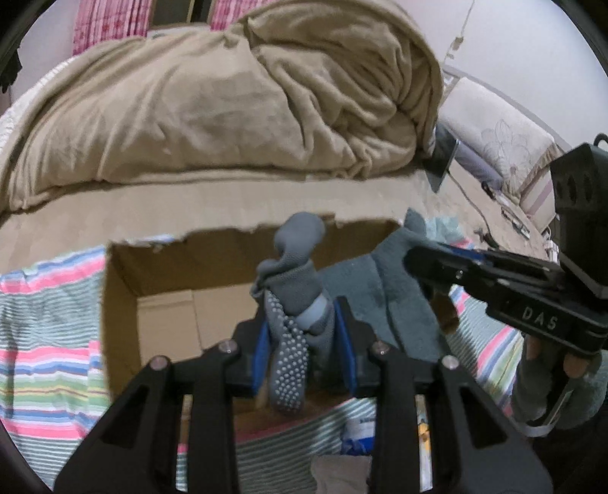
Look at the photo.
How far are the point at (x=135, y=157) and the phone near (x=443, y=160) from each other, in cm? -> around 71.4 cm
Tell me the distance from the viewpoint to the open cardboard box near (x=160, y=274). In cm, please. -> around 15.5 cm
Compared with the phone near (x=443, y=160), is the point at (x=217, y=177) closer to the camera? (yes/no) -> yes
